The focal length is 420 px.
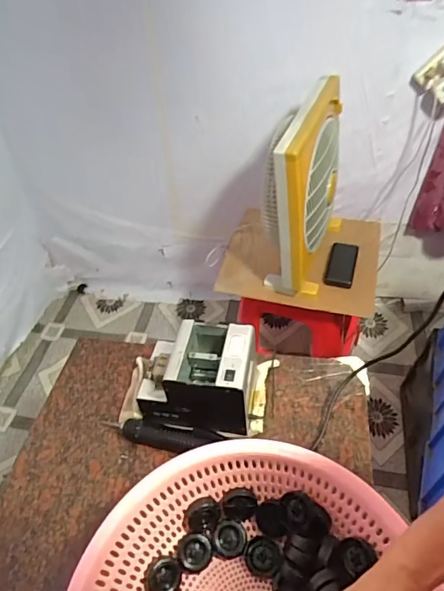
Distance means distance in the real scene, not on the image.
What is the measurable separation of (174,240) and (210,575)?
4.169 feet

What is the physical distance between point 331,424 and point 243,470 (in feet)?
0.76

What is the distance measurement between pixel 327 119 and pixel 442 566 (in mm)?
960

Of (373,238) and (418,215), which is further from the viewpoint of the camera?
(418,215)

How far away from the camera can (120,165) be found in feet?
4.62

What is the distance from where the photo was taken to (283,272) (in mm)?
1096

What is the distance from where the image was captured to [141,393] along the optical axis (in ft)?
2.30

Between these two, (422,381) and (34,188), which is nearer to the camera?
(422,381)

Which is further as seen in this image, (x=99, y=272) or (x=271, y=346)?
(x=99, y=272)

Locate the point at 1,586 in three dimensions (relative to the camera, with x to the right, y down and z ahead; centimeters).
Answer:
(-30.6, 40.5, 59.0)

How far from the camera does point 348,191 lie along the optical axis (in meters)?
1.45

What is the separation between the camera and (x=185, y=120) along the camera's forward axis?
123.3 cm

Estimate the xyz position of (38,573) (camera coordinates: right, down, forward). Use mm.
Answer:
(-258, 391, 597)

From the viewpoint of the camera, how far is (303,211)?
1.00 m

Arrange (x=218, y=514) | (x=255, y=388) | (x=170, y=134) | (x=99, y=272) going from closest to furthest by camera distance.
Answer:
(x=218, y=514), (x=255, y=388), (x=170, y=134), (x=99, y=272)

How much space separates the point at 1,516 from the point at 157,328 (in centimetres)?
112.0

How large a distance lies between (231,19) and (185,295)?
4.038 feet

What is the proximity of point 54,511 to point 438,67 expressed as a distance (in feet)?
4.67

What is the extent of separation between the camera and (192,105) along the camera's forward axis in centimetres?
116.2

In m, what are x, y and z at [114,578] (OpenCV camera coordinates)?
(-0.128, 0.339, 0.508)

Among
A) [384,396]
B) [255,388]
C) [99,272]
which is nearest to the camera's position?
[255,388]

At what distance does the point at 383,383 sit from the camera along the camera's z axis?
151.7 centimetres

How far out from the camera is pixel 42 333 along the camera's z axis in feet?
5.75
